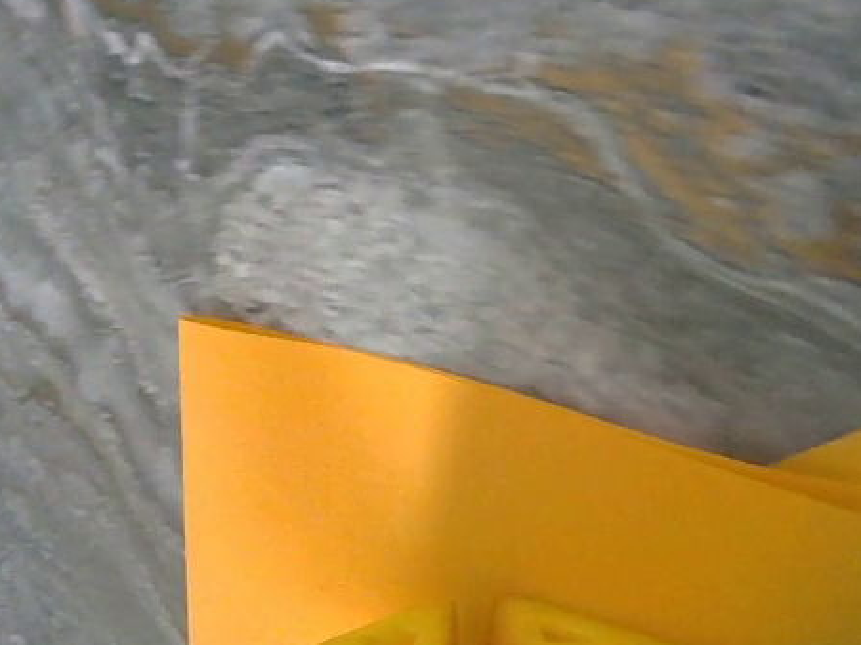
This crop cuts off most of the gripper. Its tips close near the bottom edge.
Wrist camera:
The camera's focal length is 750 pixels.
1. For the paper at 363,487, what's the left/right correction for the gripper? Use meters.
Left by 0.016 meters.
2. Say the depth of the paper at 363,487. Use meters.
Approximately 0.096 meters.
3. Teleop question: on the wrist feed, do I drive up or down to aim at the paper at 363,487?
Up.
